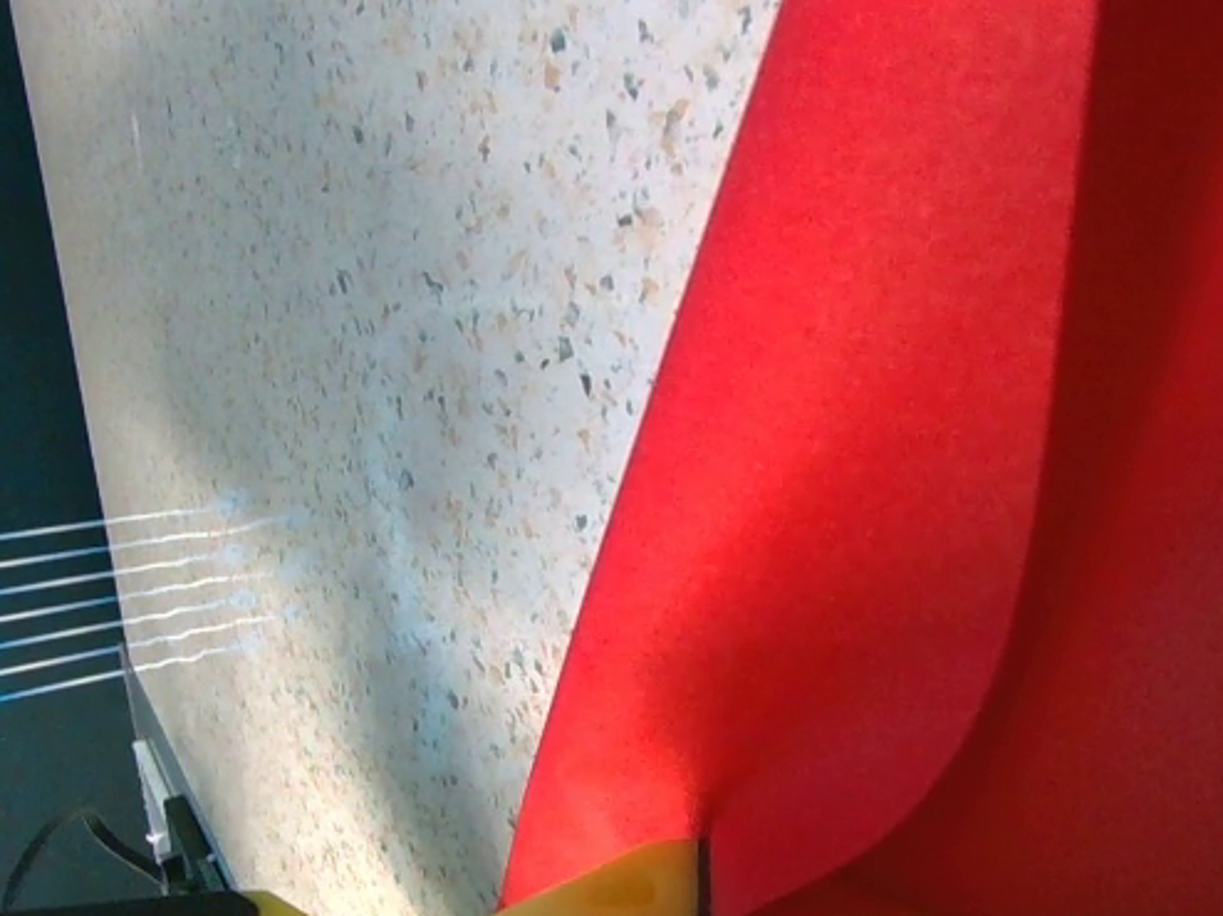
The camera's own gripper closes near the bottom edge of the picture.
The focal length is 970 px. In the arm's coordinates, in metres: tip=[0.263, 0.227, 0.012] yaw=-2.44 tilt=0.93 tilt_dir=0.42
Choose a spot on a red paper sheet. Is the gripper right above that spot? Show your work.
Red paper sheet: pixel (1211, 788)
Spot straight below the gripper: (716, 897)
Gap right in the image: about 0.043 m
Gap up in the image: about 0.028 m
Image right, in the arm's axes = (cos(yaw), sin(yaw)) = (cos(-2.44), sin(-2.44)) = (-0.764, -0.645)
Image up, in the arm's axes = (-sin(yaw), cos(yaw)) = (0.645, -0.764)
Move = gap right * image right + gap up * image up = 0.043 * (-0.764, -0.645) + 0.028 * (0.645, -0.764) = (-0.015, -0.049) m
Target = tip + move = (0.263, 0.227) + (-0.015, -0.049) = (0.248, 0.178) m
Length of the move = sqrt((-0.015)^2 + (-0.049)^2) = 0.051 m
Lined up (within 0.02 m)? 0.051 >= 0.02, so no
